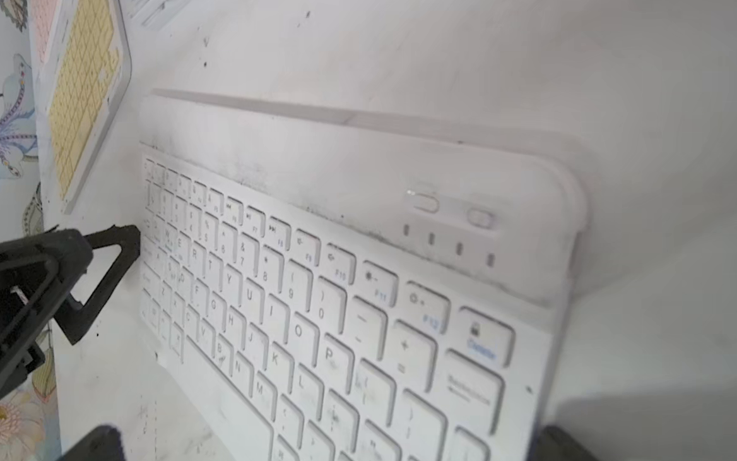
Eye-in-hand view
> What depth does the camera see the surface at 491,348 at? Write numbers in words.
Eleven centimetres.
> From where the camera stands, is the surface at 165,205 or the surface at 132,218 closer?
The surface at 165,205.
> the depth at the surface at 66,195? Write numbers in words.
Forty centimetres.
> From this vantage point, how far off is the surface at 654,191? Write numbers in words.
Eight centimetres.
